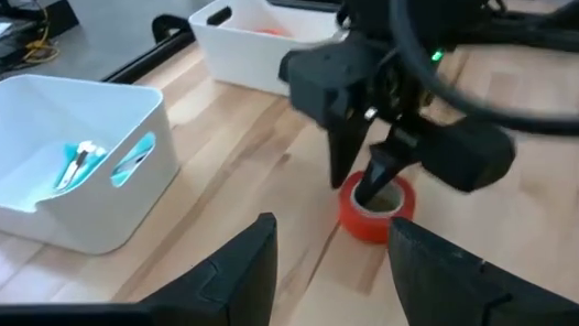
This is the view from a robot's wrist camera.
Query: Lateral offset, tool tip to the white bin seen at (35, 113)? No need to be exact.
Result: 30 cm left
